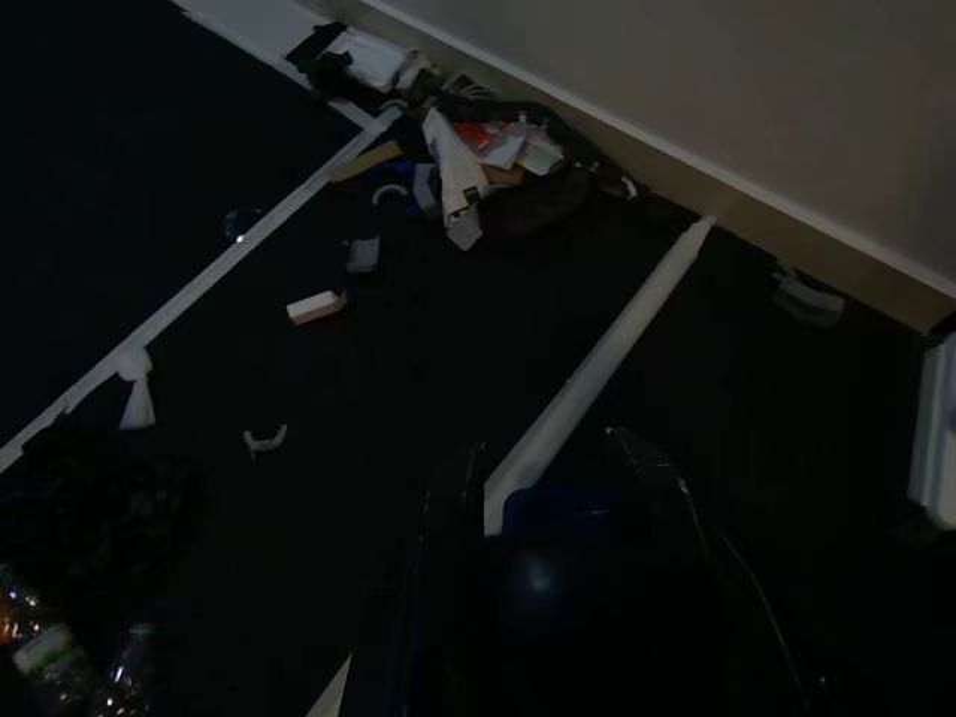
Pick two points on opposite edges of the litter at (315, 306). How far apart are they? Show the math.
Actual size ≈ 9.0 cm
Edges: (289, 315), (345, 297)
Size in the image = sqrt((345 - 289)^2 + (315 - 297)^2) = 59 px
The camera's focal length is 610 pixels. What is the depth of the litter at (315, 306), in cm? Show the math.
Depth = focal length * actual size / size in the image = 610 * 9.0 / 59 = 93.1 cm
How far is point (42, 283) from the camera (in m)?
1.02
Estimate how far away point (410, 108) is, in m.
1.09
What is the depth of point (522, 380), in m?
0.87
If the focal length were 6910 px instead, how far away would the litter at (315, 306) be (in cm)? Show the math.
Depth = focal length * actual size / size in the image = 6910 * 9.0 / 59 = 1054.1 cm
